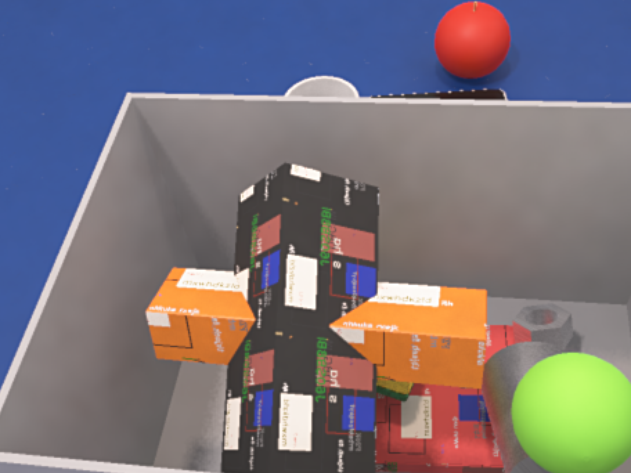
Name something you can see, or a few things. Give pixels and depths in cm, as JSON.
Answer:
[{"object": "ball", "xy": [576, 415], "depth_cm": 37.2}, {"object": "nut", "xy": [543, 317], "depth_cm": 56.6}, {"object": "box", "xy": [291, 342], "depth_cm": 39.7}]

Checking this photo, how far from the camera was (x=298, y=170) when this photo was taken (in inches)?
16.86

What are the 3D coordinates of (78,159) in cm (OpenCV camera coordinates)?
(-25.5, -8.2, 78.9)

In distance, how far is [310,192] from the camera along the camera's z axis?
42.9 cm

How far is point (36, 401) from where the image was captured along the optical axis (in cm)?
39.2

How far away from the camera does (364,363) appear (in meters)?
0.418

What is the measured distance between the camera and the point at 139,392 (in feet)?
1.735

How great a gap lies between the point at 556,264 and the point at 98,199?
353 millimetres

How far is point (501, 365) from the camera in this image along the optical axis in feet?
1.624

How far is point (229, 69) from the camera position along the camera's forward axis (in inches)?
33.77

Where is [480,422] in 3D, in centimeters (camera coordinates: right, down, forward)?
(12.4, 13.9, 53.4)

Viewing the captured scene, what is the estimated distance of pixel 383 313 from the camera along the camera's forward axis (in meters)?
0.419

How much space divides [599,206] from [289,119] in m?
0.229
